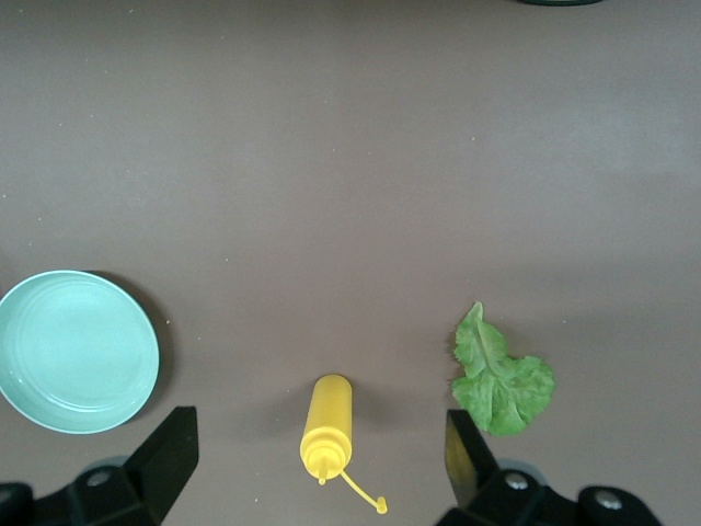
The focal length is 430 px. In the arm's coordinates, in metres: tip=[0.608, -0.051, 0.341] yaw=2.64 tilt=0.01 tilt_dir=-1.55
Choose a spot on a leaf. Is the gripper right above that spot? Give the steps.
Leaf: at (505, 389)
Going straight down, the gripper lands at: (343, 285)
Gap right in the image ≈ 0.194 m
Gap up in the image ≈ -0.130 m
Image right, in the arm's axes = (cos(yaw), sin(yaw)) = (cos(2.64), sin(2.64)) = (-0.877, 0.481)
Image up, in the arm's axes = (-sin(yaw), cos(yaw)) = (-0.481, -0.877)
Move = gap right * image right + gap up * image up = 0.194 * (-0.877, 0.481) + (-0.130) * (-0.481, -0.877) = (-0.108, 0.207) m
Target = tip + move = (0.608, -0.051) + (-0.108, 0.207) = (0.500, 0.156) m
Length of the move = sqrt((-0.108)^2 + 0.207^2) = 0.233 m
Lined up (within 0.02 m)? 0.233 >= 0.02, so no
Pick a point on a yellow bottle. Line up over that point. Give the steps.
Yellow bottle: at (324, 448)
Going straight down, the gripper lands at: (343, 285)
Gap right in the image ≈ -0.015 m
Gap up in the image ≈ -0.124 m
Image right, in the arm's axes = (cos(yaw), sin(yaw)) = (cos(2.64), sin(2.64)) = (-0.877, 0.481)
Image up, in the arm's axes = (-sin(yaw), cos(yaw)) = (-0.481, -0.877)
Move = gap right * image right + gap up * image up = -0.015 * (-0.877, 0.481) + (-0.124) * (-0.481, -0.877) = (0.073, 0.102) m
Target = tip + move = (0.608, -0.051) + (0.073, 0.102) = (0.681, 0.051) m
Length of the move = sqrt(0.073^2 + 0.102^2) = 0.125 m
Lined up before moving (within 0.02 m)? 0.125 >= 0.02, so no
